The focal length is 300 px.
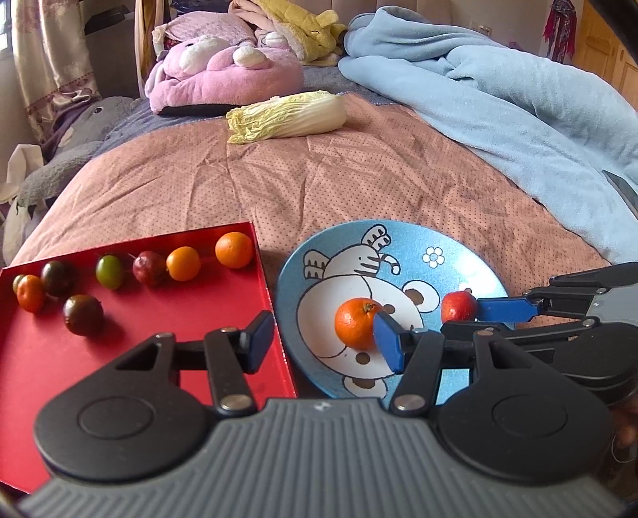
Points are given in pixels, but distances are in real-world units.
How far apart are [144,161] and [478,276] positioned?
1.649 ft

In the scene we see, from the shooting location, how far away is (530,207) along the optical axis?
0.377m

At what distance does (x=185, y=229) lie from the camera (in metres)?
0.309

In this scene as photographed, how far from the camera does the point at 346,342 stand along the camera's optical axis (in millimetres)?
211

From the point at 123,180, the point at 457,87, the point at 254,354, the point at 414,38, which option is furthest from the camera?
the point at 414,38

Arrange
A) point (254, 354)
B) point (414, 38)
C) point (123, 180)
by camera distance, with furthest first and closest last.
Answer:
point (414, 38) → point (123, 180) → point (254, 354)

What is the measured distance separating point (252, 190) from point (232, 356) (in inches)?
12.15

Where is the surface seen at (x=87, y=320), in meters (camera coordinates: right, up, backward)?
(-0.197, -0.062, -0.181)

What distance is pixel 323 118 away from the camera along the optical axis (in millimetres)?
476

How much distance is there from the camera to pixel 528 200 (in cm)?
38.4

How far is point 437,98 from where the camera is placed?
19.71 inches

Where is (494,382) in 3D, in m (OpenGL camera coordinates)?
(0.041, -0.033, -0.058)

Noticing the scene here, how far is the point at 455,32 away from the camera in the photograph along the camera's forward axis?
0.578 m

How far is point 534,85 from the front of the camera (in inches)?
16.01

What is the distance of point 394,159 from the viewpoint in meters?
0.420

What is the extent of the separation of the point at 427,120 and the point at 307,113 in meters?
0.266

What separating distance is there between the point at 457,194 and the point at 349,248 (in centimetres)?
19.5

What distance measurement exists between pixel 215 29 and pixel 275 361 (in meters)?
1.275

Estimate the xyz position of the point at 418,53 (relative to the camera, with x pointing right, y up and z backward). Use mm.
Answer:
(267, 548, -689)

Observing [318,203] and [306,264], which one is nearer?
[306,264]

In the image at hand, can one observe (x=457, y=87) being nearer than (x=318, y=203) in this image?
No

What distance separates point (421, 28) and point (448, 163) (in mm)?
480

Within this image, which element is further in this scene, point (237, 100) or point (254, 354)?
point (237, 100)
